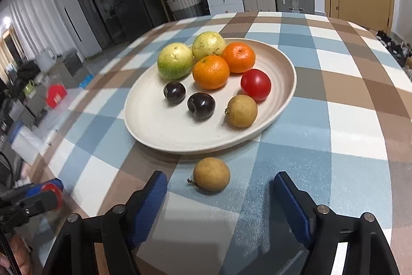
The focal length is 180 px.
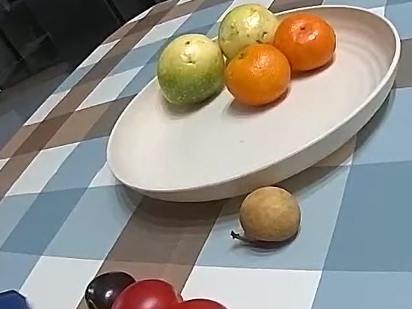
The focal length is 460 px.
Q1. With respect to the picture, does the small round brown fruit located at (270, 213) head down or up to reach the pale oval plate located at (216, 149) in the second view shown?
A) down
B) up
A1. B) up

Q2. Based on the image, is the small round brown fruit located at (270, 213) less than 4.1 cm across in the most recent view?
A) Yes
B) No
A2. A) Yes

